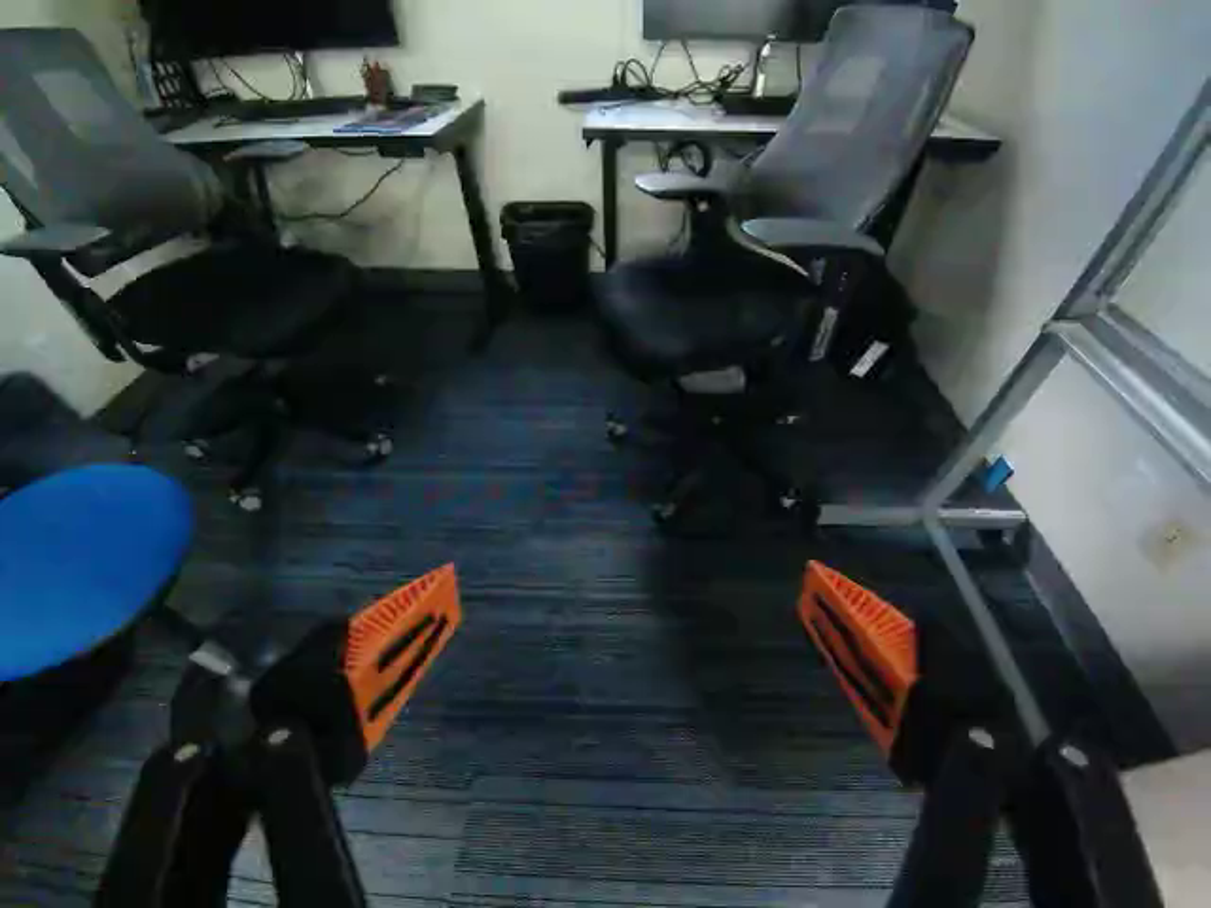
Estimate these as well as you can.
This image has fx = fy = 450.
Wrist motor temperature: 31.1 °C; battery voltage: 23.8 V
For this image, determine the depth of the black bin at pixel (x=551, y=250). No need to be exact. 6 ft
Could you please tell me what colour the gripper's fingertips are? The gripper's fingertips are orange.
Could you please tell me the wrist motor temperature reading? 31.1 °C
Quick check: the black bin at pixel (x=551, y=250) wider than 3 ft? Return a boolean. False
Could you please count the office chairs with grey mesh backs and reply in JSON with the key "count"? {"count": 2}
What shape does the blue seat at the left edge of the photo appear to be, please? The blue seat appears round.
